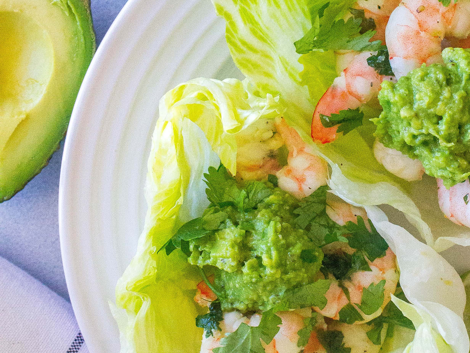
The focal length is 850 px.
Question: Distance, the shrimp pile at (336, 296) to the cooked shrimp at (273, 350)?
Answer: approx 3.2 centimetres

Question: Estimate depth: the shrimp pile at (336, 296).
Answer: It's roughly 33.2 centimetres from the lens.

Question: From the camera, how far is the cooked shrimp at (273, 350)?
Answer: The cooked shrimp at (273, 350) sits about 32.3 centimetres away.

